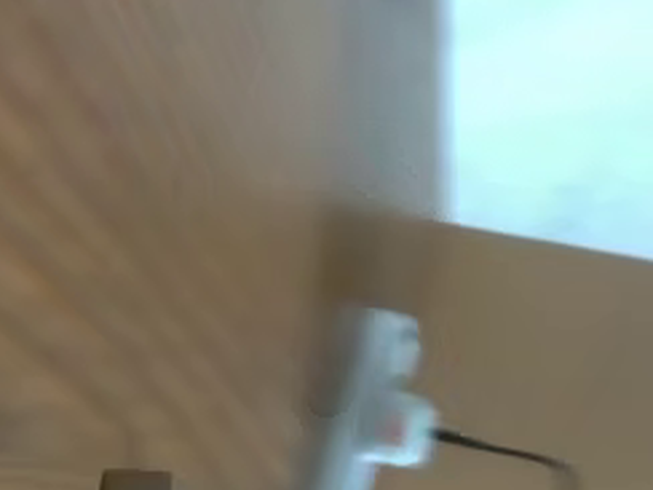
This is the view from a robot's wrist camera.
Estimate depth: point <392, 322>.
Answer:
65.2 centimetres
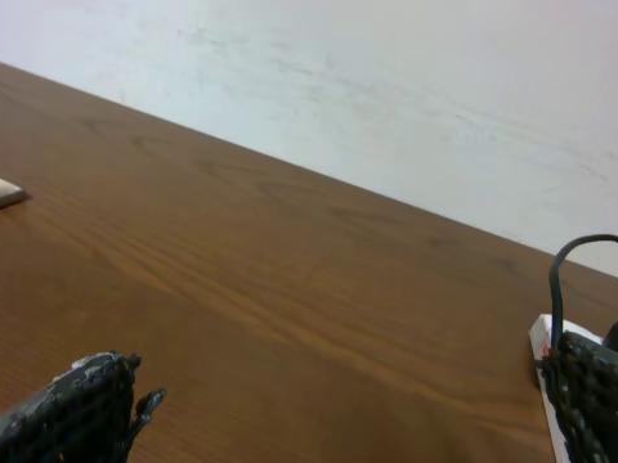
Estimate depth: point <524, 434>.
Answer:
30.0 centimetres
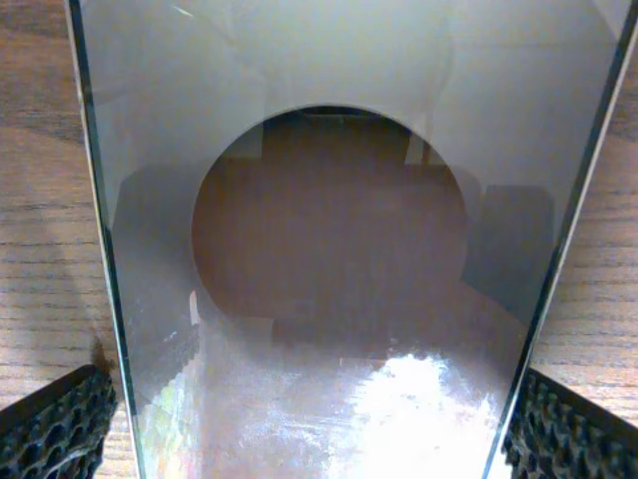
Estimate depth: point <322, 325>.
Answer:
8.1 centimetres
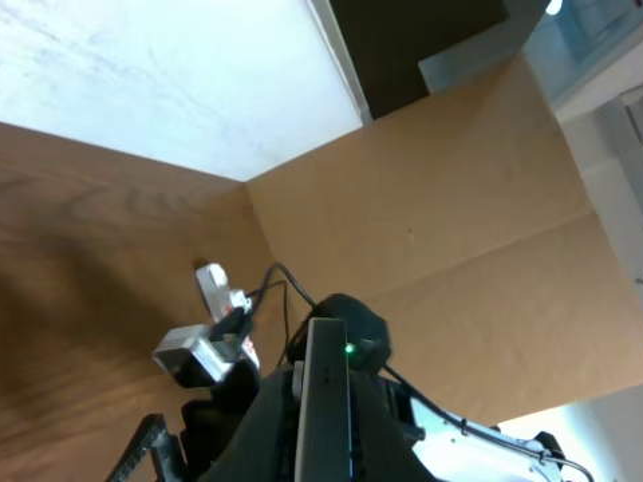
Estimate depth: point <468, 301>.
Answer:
106.9 centimetres
